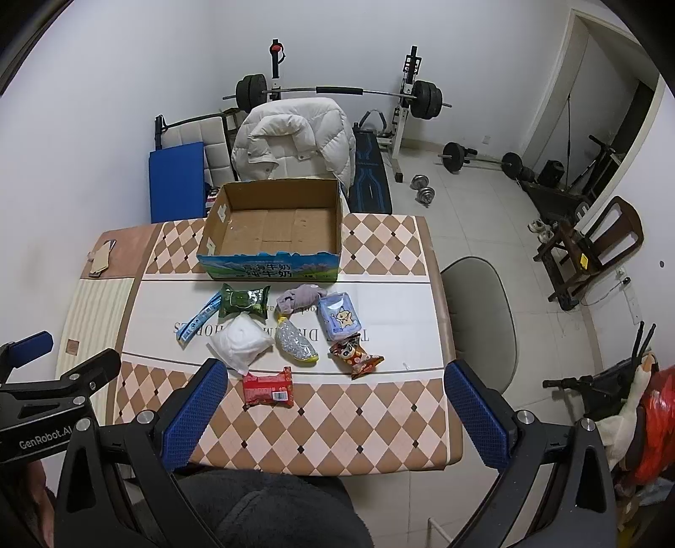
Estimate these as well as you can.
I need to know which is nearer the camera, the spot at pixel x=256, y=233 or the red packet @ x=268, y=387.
The red packet @ x=268, y=387 is the nearer one.

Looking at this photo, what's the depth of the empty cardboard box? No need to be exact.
Estimated at 70 centimetres.

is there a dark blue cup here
no

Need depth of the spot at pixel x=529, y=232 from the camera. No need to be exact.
Approximately 179 centimetres.

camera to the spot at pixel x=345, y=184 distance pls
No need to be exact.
Its depth is about 126 centimetres.

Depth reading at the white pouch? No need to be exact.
About 49 centimetres from the camera.

